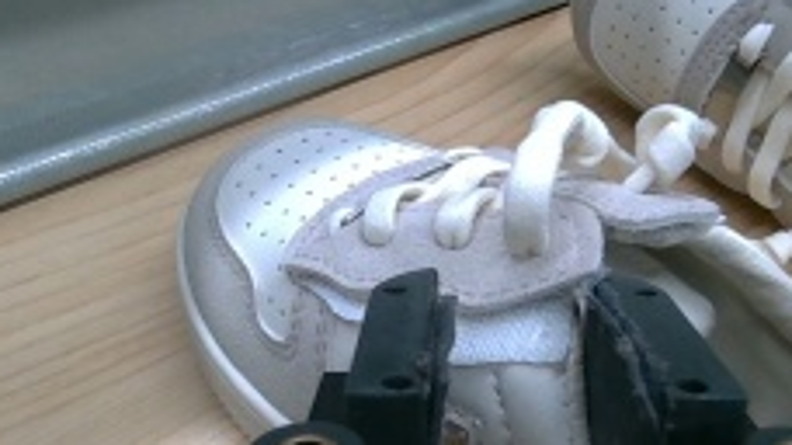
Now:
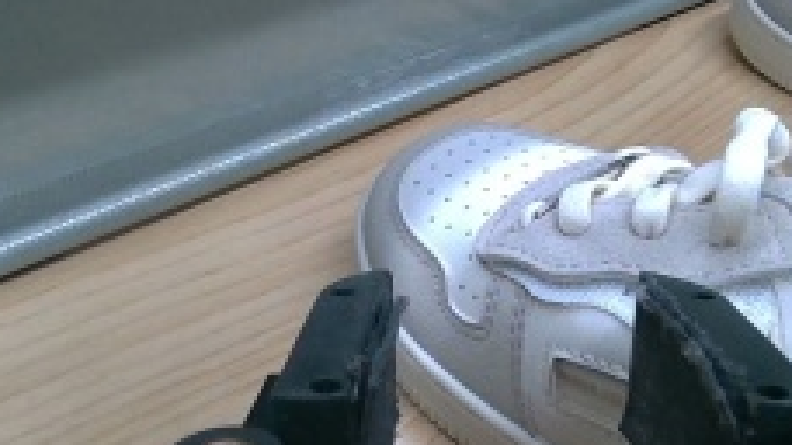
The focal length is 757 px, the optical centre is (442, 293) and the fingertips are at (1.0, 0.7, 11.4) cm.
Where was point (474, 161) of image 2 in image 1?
[302, 161]
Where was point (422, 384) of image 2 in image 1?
[237, 405]
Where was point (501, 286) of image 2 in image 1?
[306, 301]
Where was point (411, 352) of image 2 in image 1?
[224, 371]
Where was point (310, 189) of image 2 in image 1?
[152, 188]
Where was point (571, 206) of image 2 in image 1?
[376, 213]
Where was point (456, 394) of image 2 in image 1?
[268, 417]
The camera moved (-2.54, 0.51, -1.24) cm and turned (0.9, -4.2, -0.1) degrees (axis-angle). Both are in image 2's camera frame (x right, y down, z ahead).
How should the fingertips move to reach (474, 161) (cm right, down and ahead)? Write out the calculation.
Match in image 1: (302, 161)
Lens distortion: small
Corrected for the turn = (302, 161) rotated by (-0.9, 4.2, 0.1) degrees = (359, 174)
Shift in x = 359 − 474 = -115 px
Pixels from centre = 359 − 442 = -83 px
Depth = (focal length × move right − pixels from centre × move ahead) ÷ shift = (757 × (-2.54) − (-83) × (-1.24)) ÷ (-115) = (-1922.78 − 102.92) ÷ (-115) = -2025.7 ÷ (-115) = 17.6 cm
Right of the camera = (x − centre x) × depth ÷ focal length = (474 − 442) × 17.6 ÷ 757 = 0.7 cm
Down from the camera = (y − centre y) × depth ÷ focal length = (161 − 293) × 17.6 ÷ 757 = -3.1 cm
From the fingertips = (right, down, depth) − fingertips = (0.7, -3.1, 17.6) − (1.0, 0.7, 11.4) = (-0.3, -3.8, 6.2) cm
Between the fingers? no
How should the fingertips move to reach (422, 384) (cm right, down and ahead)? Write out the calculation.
Match in image 1: (237, 405)
Lens distortion: small
Corrected for the turn = (237, 405) rotated by (-0.9, 4.2, 0.1) degrees = (295, 415)
Shift in x = 295 − 422 = -127 px
Pixels from centre = 295 − 442 = -147 px
Depth = (focal length × move right − pixels from centre × move ahead) ÷ shift = (757 × (-2.54) − (-147) × (-1.24)) ÷ (-127) = (-1922.78 − 182.28) ÷ (-127) = -2105.06 ÷ (-127) = 16.6 cm
Right of the camera = (x − centre x) × depth ÷ focal length = (422 − 442) × 16.6 ÷ 757 = -0.4 cm
Down from the camera = (y − centre y) × depth ÷ focal length = (384 − 293) × 16.6 ÷ 757 = 2.0 cm
From the fingertips = (right, down, depth) − fingertips = (-0.4, 2.0, 16.6) − (1.0, 0.7, 11.4) = (-1.4, 1.3, 5.2) cm
Between the fingers? no
